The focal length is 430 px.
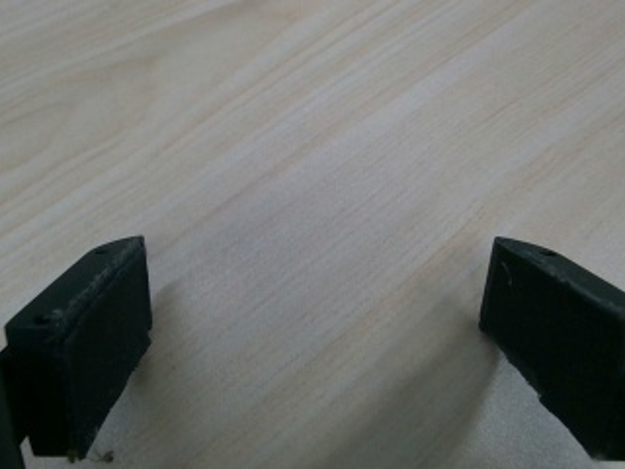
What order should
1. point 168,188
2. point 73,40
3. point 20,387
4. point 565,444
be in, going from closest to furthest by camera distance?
point 20,387 < point 565,444 < point 168,188 < point 73,40

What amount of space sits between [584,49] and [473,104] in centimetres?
5.0

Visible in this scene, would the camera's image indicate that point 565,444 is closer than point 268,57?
Yes

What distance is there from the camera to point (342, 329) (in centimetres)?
10.4

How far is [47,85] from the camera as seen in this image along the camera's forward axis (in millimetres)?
132

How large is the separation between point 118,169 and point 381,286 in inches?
3.20

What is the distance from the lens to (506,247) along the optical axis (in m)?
0.087

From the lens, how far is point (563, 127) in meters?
0.136

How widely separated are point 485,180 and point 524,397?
2.31 inches

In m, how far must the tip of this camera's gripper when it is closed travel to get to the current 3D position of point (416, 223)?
0.030

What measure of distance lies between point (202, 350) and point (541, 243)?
0.093m

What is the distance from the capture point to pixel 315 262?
0.364 ft

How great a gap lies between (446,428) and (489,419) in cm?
1.0

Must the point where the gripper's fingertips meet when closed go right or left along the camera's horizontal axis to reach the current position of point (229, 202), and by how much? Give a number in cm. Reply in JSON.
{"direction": "left", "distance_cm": 2.4}

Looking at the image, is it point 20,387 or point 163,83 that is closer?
point 20,387

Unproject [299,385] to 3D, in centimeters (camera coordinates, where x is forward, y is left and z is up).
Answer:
(9.7, 0.3, -3.5)

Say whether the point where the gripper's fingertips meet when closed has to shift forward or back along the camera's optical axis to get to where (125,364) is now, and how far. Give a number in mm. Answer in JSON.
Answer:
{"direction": "back", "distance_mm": 39}

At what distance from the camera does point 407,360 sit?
102 mm

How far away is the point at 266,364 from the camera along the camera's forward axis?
9.9 cm

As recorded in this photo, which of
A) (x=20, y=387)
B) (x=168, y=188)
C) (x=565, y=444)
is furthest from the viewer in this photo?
(x=168, y=188)

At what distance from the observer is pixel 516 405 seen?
9.9 cm

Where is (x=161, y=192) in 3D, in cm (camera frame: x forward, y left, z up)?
(11.7, 4.3, 1.2)

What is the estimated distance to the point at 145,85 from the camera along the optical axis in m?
0.134

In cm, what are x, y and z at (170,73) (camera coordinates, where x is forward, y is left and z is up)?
(13.7, 4.7, 5.4)

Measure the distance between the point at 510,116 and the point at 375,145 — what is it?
0.045 metres

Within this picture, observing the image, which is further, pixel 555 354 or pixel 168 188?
pixel 168 188

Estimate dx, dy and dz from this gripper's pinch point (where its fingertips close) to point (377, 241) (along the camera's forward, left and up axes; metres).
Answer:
(0.001, -0.017, 0.006)
